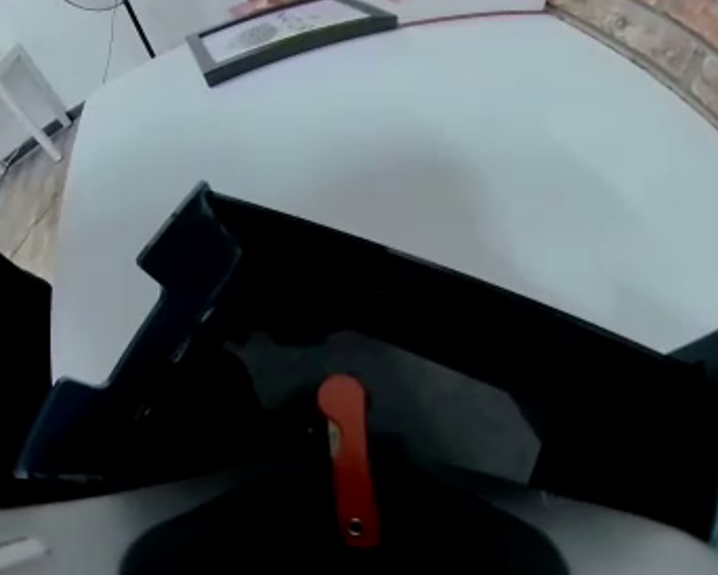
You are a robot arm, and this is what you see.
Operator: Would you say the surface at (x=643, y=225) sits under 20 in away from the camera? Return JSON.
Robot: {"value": true}
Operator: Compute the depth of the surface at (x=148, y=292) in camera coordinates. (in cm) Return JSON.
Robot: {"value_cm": 15.5}
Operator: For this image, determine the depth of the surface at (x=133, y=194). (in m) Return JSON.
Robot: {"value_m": 0.192}
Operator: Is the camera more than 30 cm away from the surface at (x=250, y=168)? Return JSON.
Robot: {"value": false}
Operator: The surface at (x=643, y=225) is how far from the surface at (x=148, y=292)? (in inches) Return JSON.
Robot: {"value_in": 11.9}
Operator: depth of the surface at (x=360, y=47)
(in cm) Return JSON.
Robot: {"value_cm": 26.9}
